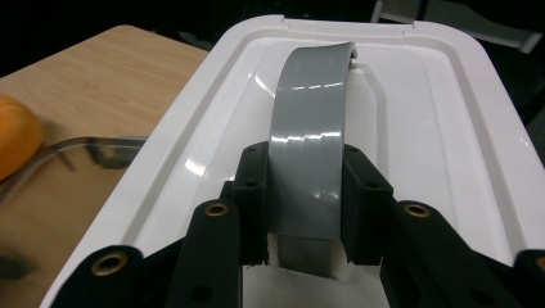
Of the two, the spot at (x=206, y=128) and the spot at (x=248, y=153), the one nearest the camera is the spot at (x=248, y=153).
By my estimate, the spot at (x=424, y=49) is 21.8 cm from the camera.
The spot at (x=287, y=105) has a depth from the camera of 10.7 cm.
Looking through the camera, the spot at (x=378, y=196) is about 7.3 cm away.
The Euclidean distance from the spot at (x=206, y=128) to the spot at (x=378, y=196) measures 12.4 cm.
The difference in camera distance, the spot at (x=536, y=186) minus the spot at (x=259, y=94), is -8.5 cm.
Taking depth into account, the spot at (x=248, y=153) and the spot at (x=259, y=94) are 10.5 cm apart.
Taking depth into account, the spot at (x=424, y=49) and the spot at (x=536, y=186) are 14.7 cm apart.
